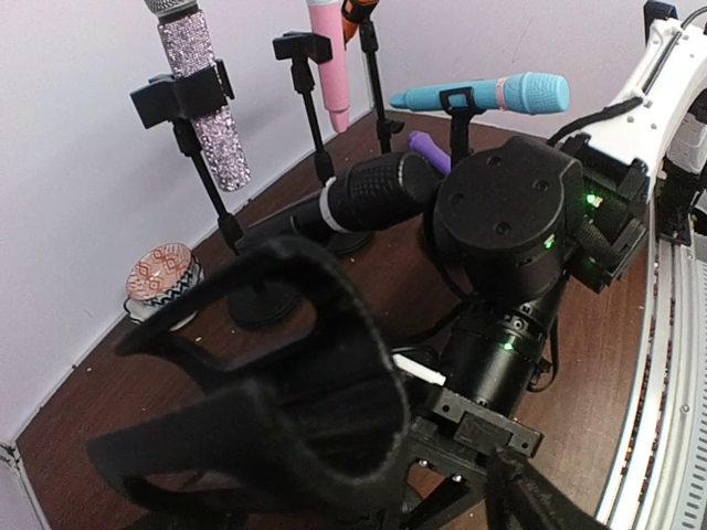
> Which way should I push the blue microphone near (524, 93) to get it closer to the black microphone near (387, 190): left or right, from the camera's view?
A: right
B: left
B: left
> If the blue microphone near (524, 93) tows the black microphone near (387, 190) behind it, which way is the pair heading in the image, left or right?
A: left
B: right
B: right
